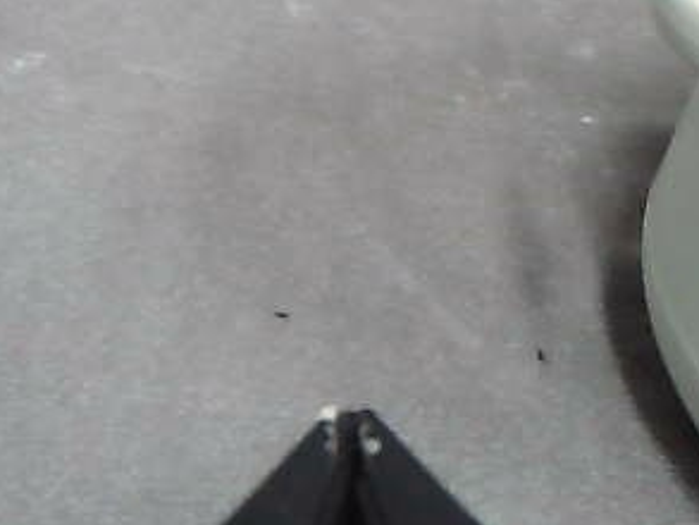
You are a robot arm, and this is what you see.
- i need the depth for point 375,521
Roughly is fine.
- 102 millimeters
- As seen in the photo, which lies farther from the camera: point 602,13 or point 3,261?
- point 602,13
- How far is point 597,385 to point 3,261? Roughly is fine.
- 164 millimeters
- Compute the depth of point 678,304 in camera coordinates. Roughly is fine.
- 258 millimeters
- is point 301,163 nearer to camera compared to point 597,385
Return a boolean.
- false
- Can you measure point 301,163 to point 678,289? Roughly is fine.
- 139 millimeters
